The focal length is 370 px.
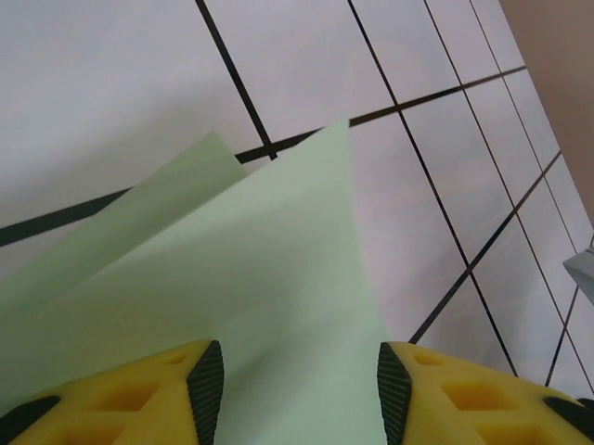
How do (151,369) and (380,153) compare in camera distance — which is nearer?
(151,369)

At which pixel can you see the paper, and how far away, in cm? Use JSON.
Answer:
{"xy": [260, 306], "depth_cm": 11.6}

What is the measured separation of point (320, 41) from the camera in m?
0.172

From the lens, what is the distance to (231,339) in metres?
0.108

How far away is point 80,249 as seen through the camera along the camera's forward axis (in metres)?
0.090

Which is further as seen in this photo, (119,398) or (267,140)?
(267,140)

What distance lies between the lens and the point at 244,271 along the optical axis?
0.116m

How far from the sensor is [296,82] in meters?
0.155

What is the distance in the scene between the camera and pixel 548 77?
44.5 centimetres

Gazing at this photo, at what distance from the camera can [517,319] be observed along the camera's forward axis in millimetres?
234

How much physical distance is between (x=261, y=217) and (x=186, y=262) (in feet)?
0.102

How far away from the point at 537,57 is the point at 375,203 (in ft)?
1.402

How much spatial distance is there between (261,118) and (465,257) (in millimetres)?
144

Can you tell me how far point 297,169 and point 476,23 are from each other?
29.1cm

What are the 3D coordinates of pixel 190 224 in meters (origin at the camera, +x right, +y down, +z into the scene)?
(-0.031, 0.000, 0.108)

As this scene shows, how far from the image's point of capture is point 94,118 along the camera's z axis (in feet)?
0.327

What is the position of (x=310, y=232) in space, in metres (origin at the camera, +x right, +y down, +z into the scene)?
(0.006, 0.003, 0.138)

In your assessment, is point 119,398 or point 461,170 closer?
point 119,398
